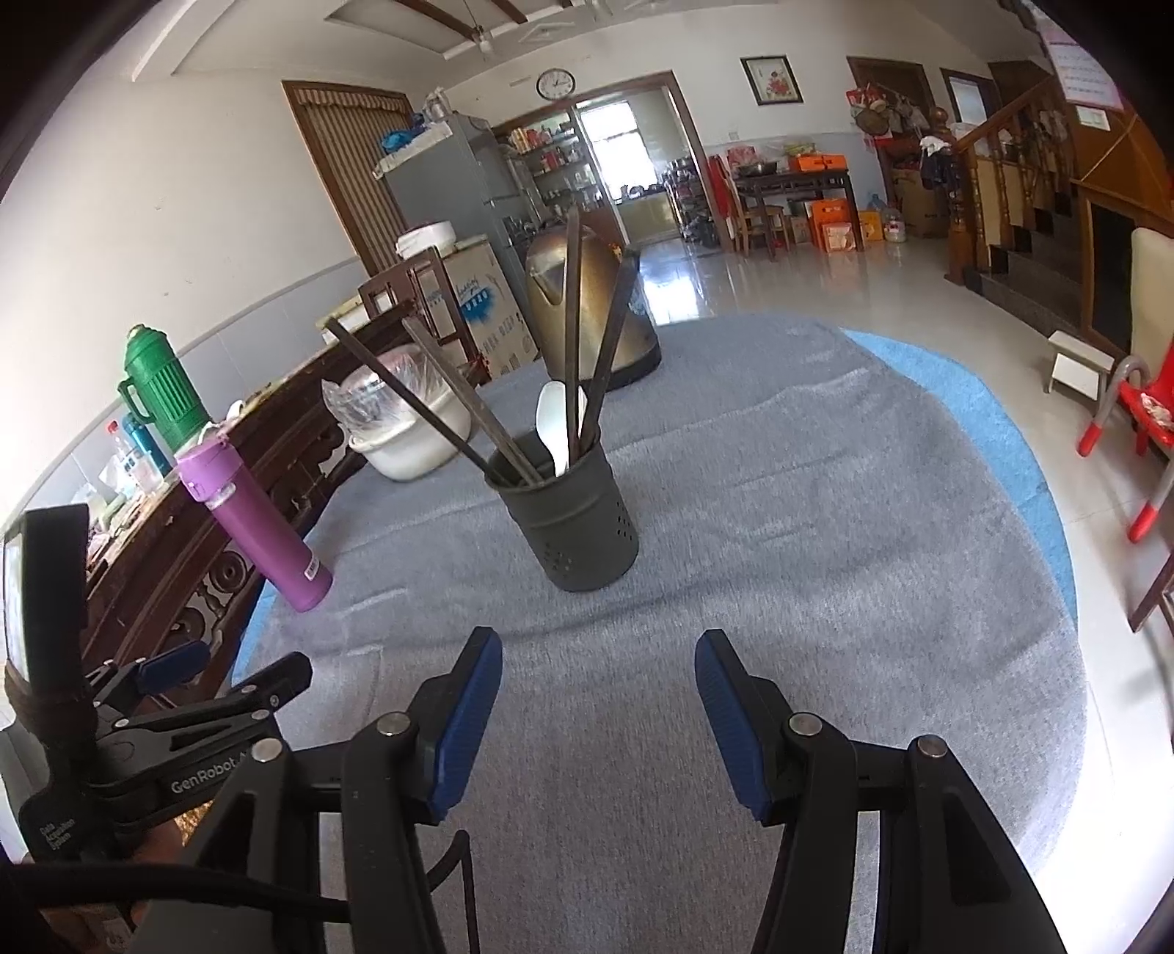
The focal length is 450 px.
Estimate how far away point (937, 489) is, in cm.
26.0
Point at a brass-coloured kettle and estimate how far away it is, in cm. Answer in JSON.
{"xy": [637, 352], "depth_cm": 53.9}
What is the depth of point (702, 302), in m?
2.68
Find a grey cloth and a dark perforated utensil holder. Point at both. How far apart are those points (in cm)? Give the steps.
Grey cloth: at (813, 508), depth ≈ 30.1 cm
Dark perforated utensil holder: at (577, 525), depth ≈ 28.1 cm
Difference across the image ≈ 17.0 cm
Depth difference = 30.1 - 28.1 = 2.0 cm
Total distance = √(difference across the image² + depth difference²) = √(17.0² + 2.0²) = 17.1 cm
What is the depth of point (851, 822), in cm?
5.2
